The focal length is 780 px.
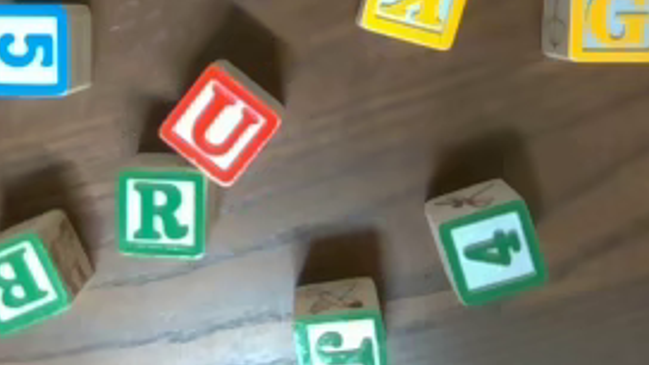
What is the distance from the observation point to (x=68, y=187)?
0.943ft

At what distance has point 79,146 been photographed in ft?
0.932

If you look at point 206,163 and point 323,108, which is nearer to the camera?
point 206,163

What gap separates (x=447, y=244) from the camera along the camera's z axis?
263mm

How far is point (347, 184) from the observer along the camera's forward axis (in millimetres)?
289

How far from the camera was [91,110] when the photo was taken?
0.281m

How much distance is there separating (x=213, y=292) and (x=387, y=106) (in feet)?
0.316

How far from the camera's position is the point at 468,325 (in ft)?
0.988

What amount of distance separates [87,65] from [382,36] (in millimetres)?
107

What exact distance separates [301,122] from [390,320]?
8.2cm

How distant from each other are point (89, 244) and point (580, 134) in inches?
7.34

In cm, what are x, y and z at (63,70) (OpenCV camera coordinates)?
(-8.6, -3.7, 24.8)

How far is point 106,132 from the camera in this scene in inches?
11.14

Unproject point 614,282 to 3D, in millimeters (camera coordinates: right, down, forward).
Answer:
(106, 36, 298)

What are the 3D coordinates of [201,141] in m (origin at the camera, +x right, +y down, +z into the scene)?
(-0.041, -0.014, 0.254)

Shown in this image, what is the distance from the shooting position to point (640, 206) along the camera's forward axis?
292 mm

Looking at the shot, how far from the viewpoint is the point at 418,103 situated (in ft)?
0.928

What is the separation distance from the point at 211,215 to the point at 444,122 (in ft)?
0.301

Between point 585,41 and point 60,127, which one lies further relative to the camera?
point 60,127

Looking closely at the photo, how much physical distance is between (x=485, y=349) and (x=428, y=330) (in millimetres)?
23

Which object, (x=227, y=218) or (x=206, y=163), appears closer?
(x=206, y=163)
